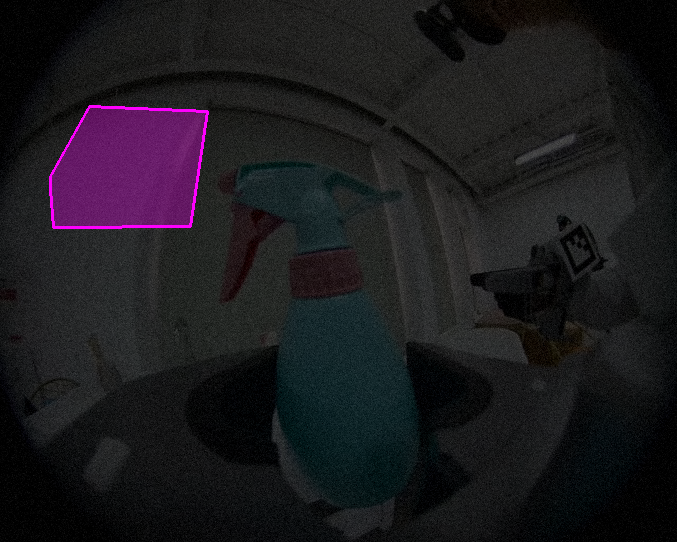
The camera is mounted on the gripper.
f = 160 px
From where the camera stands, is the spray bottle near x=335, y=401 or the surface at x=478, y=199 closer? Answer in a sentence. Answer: Of the surface at x=478, y=199 and the spray bottle near x=335, y=401, the one nearer the lens is the spray bottle near x=335, y=401.
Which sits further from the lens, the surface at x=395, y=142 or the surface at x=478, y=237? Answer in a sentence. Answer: Comparing the surface at x=478, y=237 with the surface at x=395, y=142, the object at greater depth is the surface at x=478, y=237.
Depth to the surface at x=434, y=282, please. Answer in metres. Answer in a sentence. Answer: The surface at x=434, y=282 appears at a camera distance of 1.5 metres.
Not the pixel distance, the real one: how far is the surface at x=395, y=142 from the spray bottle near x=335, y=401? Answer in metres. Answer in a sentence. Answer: The real-world distance between the surface at x=395, y=142 and the spray bottle near x=335, y=401 is approximately 2.1 metres.
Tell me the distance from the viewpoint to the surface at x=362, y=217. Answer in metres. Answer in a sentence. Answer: The distance from the camera to the surface at x=362, y=217 is 1.2 metres.
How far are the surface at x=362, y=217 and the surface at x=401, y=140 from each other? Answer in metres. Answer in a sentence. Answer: As the crow flies, the surface at x=362, y=217 to the surface at x=401, y=140 is 1.2 metres.
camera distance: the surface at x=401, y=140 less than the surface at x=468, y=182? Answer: Yes.
